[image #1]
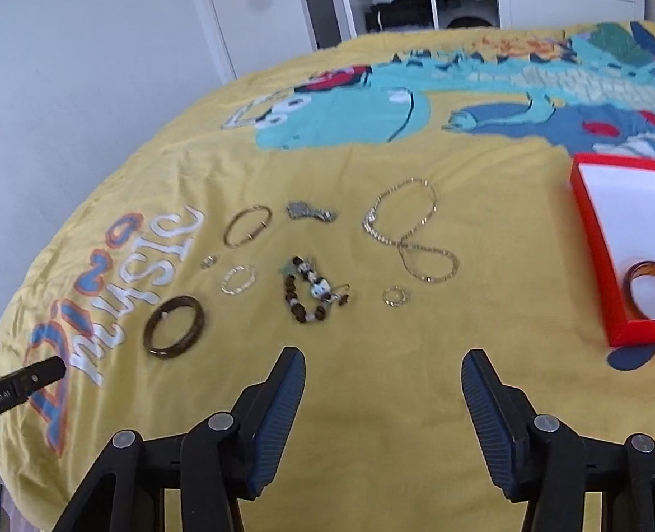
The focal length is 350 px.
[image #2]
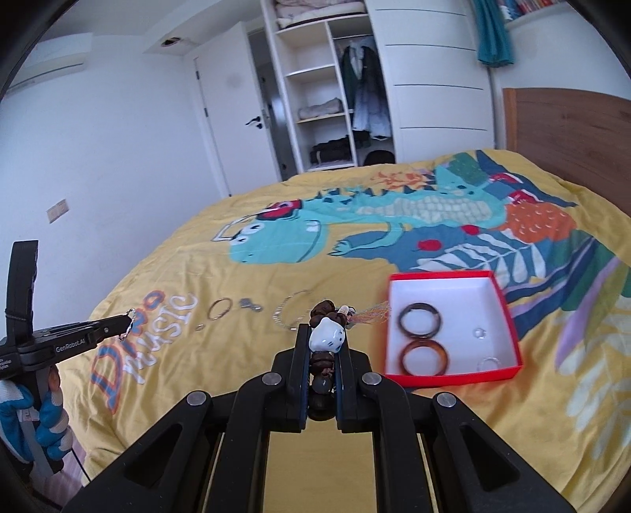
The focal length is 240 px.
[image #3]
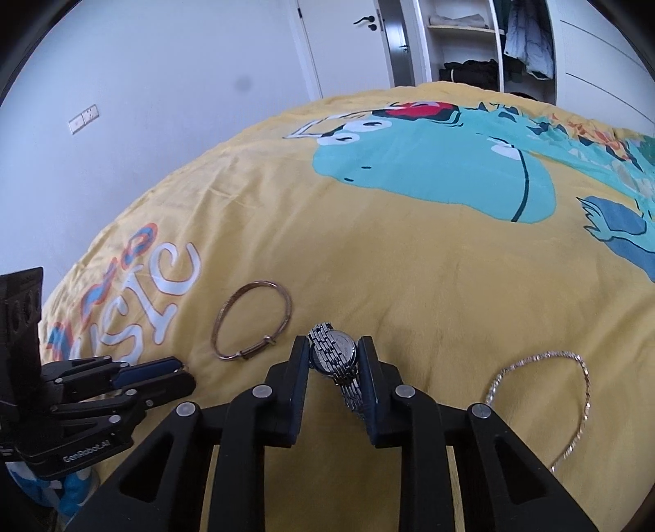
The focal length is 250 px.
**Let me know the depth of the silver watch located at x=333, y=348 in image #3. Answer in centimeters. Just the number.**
11.6

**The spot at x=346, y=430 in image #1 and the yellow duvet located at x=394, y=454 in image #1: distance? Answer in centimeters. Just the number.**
3.6

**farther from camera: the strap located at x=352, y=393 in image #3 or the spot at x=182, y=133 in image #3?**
spot at x=182, y=133 in image #3

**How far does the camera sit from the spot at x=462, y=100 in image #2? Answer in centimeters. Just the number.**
107.8

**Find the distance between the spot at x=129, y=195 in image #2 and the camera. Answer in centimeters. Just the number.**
134.0

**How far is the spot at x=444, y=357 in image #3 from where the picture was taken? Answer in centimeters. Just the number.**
11.5

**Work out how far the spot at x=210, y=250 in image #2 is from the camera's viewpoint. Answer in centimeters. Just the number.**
76.0

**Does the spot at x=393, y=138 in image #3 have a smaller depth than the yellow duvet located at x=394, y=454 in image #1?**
No.

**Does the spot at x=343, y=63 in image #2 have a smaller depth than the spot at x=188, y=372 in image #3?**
No.

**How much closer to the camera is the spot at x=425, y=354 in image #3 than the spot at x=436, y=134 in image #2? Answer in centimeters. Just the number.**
114.3

